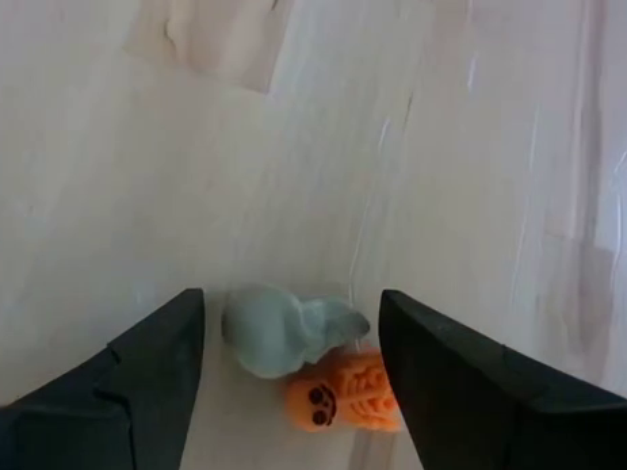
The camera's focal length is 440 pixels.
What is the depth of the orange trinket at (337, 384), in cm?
9.9
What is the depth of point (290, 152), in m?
0.123
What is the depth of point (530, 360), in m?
0.071
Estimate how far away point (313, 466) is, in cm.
10.7
